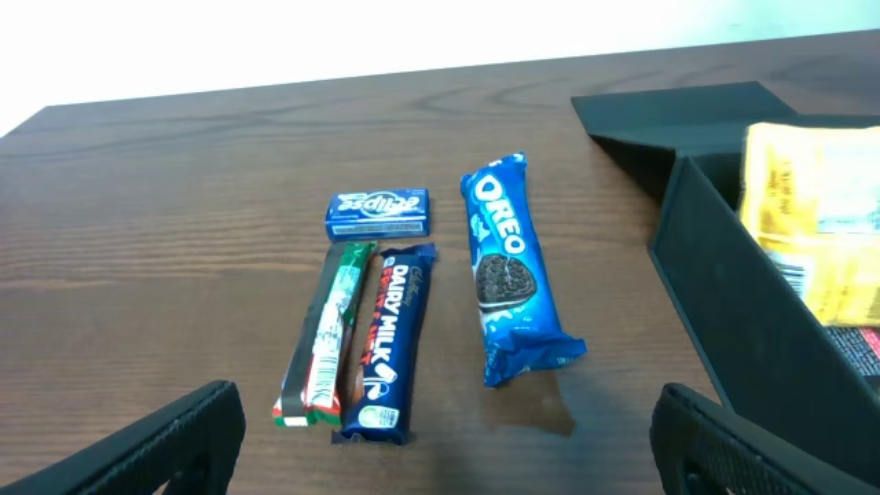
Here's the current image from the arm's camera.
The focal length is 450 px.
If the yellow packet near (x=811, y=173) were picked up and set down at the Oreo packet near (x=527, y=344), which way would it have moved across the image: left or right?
Left.
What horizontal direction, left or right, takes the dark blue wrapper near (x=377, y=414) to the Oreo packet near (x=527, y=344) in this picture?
Right.
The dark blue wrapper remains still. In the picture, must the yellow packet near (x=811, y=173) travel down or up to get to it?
Down.
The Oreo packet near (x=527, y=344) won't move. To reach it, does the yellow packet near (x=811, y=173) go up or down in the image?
Down.
